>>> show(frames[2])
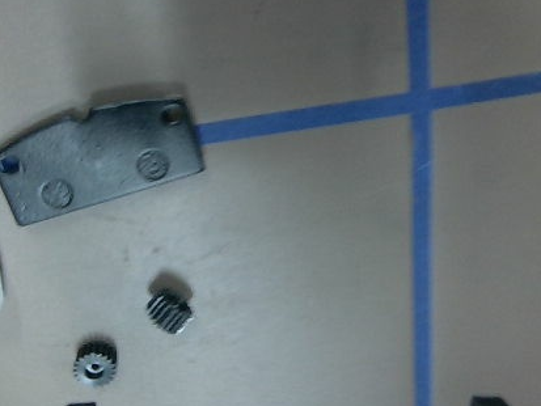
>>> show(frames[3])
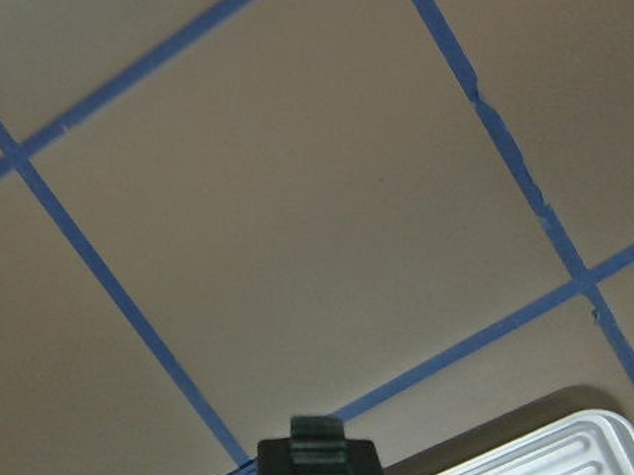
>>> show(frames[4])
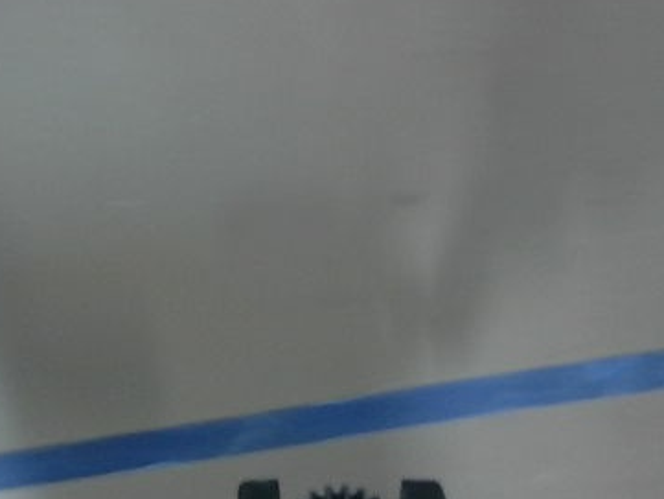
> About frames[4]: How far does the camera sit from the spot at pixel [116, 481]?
8.7 inches.
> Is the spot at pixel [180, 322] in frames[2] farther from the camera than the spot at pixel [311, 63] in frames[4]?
Yep.
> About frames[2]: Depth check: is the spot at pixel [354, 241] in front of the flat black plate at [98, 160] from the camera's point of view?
Nope.
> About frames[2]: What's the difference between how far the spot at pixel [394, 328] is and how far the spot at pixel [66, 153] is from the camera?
2.7 inches.
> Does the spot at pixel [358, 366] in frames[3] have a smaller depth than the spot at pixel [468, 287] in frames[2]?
Nope.
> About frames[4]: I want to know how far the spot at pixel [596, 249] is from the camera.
8.3 inches.
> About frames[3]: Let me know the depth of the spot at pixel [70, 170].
14.9 inches.
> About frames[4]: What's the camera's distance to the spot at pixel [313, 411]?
8.6 inches.
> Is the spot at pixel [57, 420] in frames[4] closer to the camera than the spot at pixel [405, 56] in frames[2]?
Yep.
